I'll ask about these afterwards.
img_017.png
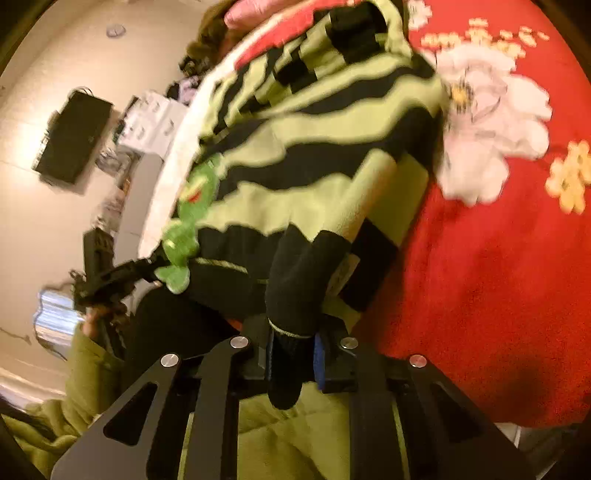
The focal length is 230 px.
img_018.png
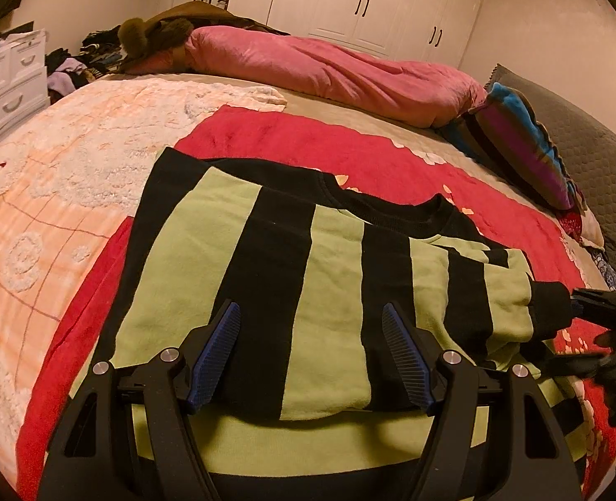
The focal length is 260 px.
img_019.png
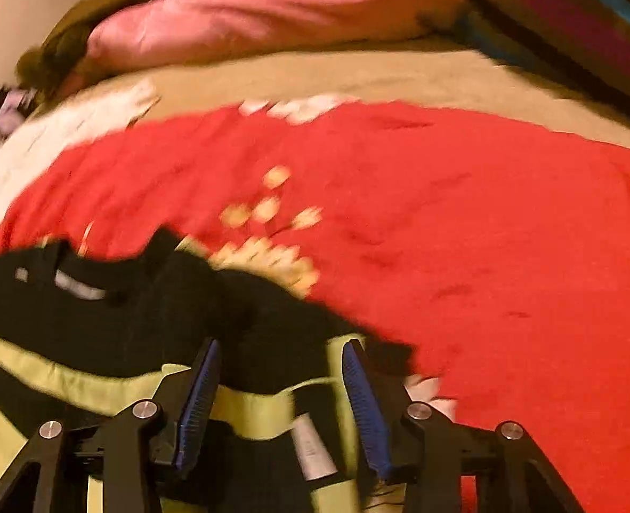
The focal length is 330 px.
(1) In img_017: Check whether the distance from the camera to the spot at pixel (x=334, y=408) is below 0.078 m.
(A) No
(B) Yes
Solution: A
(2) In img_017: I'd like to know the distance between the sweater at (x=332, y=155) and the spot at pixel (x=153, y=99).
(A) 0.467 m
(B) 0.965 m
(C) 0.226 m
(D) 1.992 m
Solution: D
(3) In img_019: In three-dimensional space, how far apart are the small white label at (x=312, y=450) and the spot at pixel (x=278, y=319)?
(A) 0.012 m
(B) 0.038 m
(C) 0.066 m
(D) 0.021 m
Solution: C
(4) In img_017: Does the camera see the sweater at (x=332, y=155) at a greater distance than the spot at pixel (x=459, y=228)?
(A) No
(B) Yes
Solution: B
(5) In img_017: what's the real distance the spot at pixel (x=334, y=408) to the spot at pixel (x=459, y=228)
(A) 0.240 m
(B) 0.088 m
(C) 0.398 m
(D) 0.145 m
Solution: D
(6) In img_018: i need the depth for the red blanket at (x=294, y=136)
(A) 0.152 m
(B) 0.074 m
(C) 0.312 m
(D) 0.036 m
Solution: C
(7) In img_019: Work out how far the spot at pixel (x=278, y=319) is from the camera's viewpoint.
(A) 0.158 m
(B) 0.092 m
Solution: A
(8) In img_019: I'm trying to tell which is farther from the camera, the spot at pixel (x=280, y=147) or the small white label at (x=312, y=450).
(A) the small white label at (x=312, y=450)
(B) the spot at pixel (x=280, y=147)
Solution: B
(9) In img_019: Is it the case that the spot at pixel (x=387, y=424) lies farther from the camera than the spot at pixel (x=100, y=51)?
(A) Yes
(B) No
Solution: B
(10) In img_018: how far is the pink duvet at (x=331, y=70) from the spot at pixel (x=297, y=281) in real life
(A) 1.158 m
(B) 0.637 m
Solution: B
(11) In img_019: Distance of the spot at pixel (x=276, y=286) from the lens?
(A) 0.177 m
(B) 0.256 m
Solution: A
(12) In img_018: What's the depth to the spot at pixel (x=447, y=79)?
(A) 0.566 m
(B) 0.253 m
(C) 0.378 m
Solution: A
